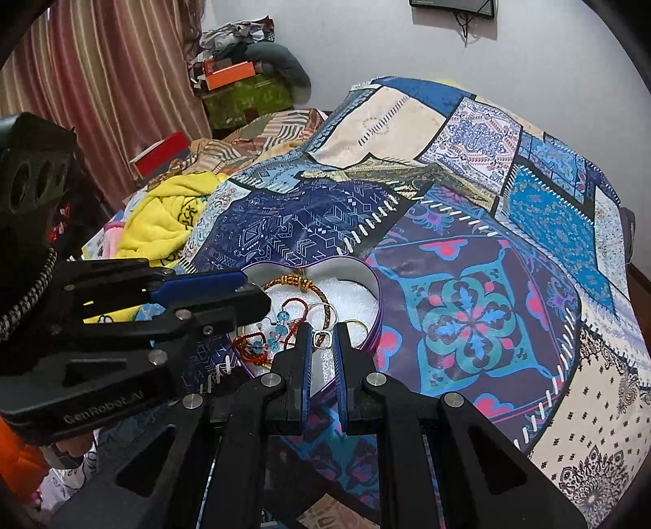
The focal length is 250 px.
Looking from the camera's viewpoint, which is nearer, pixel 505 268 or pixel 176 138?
pixel 505 268

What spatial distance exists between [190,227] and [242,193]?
0.434 feet

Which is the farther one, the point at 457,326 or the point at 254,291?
the point at 457,326

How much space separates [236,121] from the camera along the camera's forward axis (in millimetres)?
1265

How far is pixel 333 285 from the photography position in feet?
0.522

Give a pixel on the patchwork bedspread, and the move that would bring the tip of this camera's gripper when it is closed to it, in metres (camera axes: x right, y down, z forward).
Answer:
(467, 228), offset (0.127, -0.071, 0.056)

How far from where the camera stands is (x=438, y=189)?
9.04 inches

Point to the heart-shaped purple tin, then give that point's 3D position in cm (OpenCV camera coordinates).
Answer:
[376,313], at (3.3, 2.5, 13.6)

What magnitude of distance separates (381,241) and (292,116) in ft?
2.964

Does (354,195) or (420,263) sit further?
(354,195)

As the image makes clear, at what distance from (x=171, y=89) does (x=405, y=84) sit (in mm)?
1533

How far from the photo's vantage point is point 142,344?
0.239 feet

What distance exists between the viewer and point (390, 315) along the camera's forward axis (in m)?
0.164

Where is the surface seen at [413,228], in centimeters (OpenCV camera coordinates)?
(7.9, -3.3, 19.3)

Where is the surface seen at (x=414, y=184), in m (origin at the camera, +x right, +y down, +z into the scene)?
(0.098, -0.086, 0.230)

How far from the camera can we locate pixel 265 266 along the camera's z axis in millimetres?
166

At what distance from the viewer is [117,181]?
1160 mm

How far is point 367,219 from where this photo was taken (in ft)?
0.694

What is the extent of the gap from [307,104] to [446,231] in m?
1.659

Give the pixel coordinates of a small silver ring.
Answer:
(322, 339)
